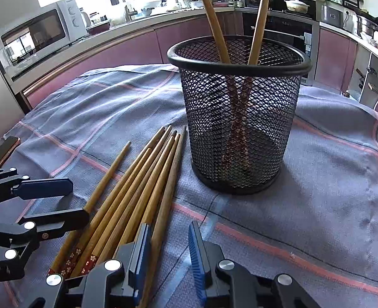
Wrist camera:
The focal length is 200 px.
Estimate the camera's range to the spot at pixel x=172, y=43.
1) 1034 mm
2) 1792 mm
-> 1
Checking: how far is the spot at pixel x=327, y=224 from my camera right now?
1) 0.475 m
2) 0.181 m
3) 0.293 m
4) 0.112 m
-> 4
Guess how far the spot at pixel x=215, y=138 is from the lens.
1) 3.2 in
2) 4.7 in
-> 2
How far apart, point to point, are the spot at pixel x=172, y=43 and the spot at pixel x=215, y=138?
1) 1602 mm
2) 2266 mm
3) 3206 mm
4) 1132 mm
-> 4
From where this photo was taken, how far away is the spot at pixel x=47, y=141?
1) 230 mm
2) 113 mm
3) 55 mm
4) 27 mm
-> 1
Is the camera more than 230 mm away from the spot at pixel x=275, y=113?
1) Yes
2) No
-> 2
